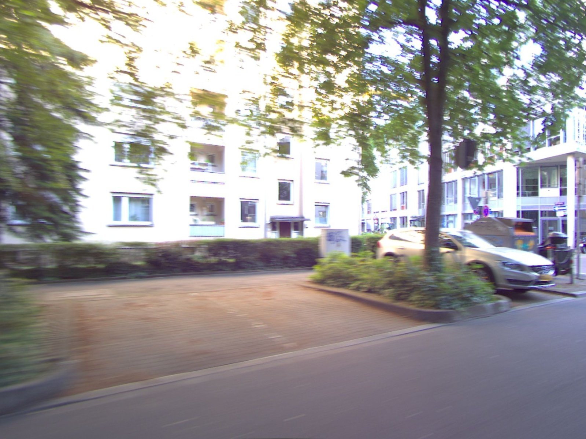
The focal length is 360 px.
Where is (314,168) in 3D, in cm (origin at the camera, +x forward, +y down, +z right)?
(2643, -362, 153)

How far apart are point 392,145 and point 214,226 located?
10595 millimetres

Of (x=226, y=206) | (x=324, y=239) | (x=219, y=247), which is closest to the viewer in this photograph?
(x=219, y=247)

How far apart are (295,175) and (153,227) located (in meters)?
9.20

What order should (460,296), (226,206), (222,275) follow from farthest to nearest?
(226,206) → (222,275) → (460,296)

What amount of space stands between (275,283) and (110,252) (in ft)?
15.1

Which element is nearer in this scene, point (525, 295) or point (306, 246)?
point (525, 295)

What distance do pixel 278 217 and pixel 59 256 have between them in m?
13.8

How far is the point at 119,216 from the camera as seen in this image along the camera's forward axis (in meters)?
17.5

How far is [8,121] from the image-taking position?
1037 centimetres

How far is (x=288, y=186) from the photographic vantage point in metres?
24.3

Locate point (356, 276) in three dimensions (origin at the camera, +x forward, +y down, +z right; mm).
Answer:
(8794, 1330, 1541)

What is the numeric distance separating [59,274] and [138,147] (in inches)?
155

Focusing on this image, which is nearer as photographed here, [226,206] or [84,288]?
[84,288]

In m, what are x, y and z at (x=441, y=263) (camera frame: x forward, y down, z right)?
(7.37, 0.86, 2.99)

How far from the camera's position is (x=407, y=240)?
10344 millimetres

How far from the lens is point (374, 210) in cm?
5749

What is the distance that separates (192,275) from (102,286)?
250 centimetres

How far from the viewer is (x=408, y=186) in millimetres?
47015

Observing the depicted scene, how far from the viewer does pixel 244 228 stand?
2052 cm

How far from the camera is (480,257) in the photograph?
8209 millimetres

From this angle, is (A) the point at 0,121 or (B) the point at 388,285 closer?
(B) the point at 388,285

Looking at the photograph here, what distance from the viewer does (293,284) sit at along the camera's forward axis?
8.99 metres
